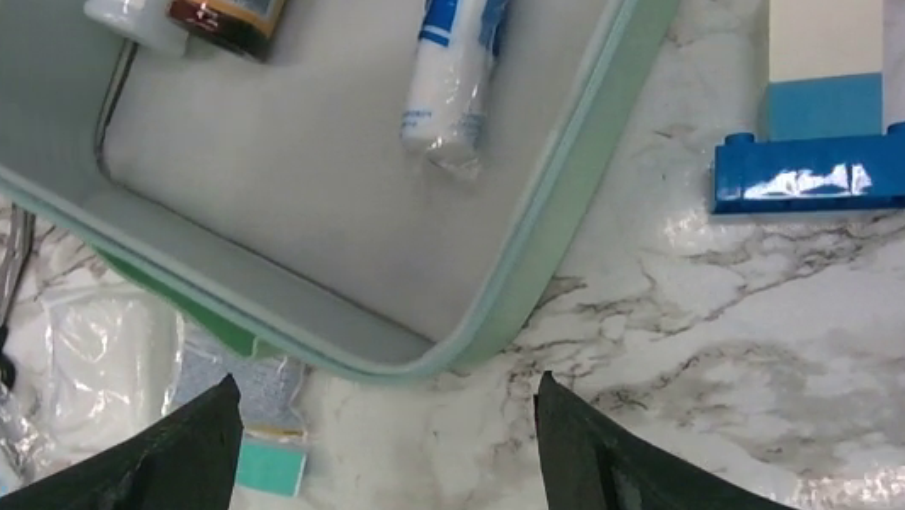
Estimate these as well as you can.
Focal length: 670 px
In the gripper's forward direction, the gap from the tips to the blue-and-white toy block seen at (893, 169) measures 8 cm.
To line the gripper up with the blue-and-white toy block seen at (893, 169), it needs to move 16 cm to the right.
